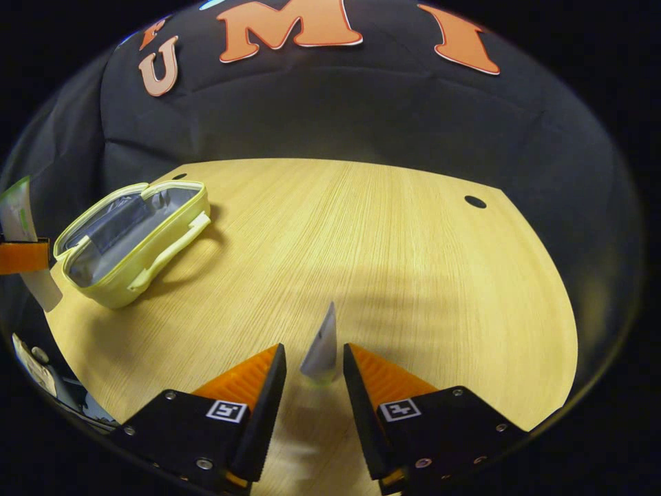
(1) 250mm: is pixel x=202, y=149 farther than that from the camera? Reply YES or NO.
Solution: YES.
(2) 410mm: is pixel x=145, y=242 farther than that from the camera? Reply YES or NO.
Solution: NO.
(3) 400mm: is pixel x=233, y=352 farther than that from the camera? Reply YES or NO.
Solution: NO.
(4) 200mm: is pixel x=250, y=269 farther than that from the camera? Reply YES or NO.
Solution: YES.
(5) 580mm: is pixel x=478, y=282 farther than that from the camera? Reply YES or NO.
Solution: NO.
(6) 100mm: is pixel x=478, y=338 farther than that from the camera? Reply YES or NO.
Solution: YES.
